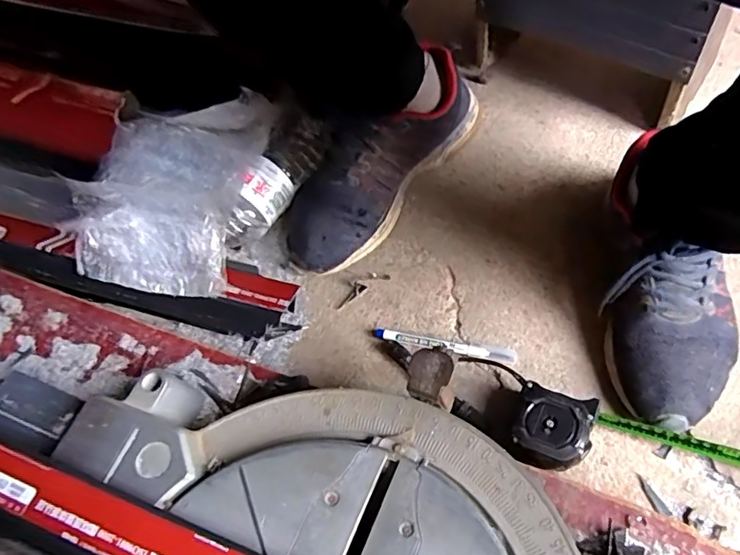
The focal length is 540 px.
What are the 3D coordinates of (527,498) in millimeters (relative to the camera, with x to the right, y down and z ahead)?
(110, 154, 351)

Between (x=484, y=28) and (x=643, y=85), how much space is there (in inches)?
8.04

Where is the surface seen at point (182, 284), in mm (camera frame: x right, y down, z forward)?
(-174, 10, 548)

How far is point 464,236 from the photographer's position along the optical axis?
58.3cm

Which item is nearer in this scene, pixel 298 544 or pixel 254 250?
pixel 298 544

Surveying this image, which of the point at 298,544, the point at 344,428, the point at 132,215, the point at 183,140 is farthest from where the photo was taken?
the point at 183,140

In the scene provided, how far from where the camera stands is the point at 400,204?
614mm

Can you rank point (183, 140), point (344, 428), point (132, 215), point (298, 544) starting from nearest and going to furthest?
point (298, 544)
point (344, 428)
point (132, 215)
point (183, 140)

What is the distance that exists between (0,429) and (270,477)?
23.3 centimetres

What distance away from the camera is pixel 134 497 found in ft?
1.279

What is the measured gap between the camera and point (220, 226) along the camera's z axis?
20.62 inches

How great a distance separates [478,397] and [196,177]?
1.133ft

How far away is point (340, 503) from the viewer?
0.360 metres

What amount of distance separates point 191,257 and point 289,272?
103 millimetres

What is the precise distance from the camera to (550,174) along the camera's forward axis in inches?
24.26

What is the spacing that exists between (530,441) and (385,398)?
0.413ft

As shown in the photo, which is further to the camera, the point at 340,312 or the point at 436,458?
the point at 340,312

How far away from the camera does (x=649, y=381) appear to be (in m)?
0.426

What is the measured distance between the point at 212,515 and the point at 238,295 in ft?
0.728

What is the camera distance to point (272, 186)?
605 mm

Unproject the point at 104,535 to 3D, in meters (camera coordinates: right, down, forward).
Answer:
(-0.171, 0.170, 0.361)

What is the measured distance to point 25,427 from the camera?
1.509ft
